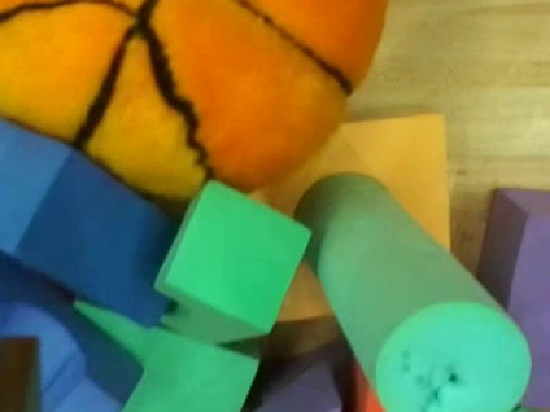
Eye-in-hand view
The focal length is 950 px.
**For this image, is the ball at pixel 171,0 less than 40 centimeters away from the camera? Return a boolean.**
True

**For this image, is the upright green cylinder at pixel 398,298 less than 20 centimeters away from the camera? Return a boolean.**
False

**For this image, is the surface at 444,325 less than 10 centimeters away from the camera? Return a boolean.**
False

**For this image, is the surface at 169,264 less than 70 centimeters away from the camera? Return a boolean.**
True

